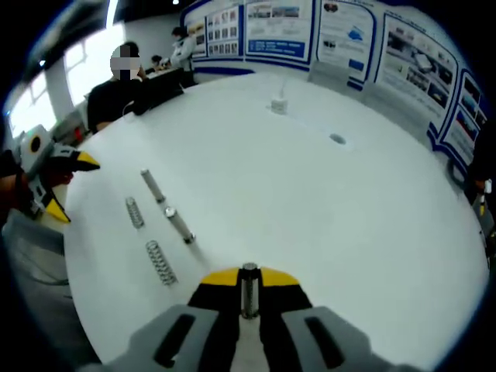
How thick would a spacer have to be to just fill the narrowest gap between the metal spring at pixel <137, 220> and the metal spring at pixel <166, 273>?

3.5 centimeters

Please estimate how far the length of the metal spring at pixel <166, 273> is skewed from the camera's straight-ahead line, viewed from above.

41 deg

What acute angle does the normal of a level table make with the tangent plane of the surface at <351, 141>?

90 deg

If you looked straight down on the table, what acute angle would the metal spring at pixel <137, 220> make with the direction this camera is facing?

45 deg

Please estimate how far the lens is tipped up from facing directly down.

42 deg

